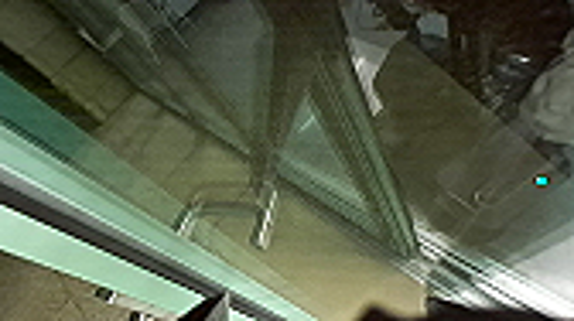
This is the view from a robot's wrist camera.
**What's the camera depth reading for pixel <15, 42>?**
6.9 inches

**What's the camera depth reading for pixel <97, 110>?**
9.9 inches

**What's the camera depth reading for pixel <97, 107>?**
9.8 inches

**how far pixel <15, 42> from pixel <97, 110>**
3.1 inches

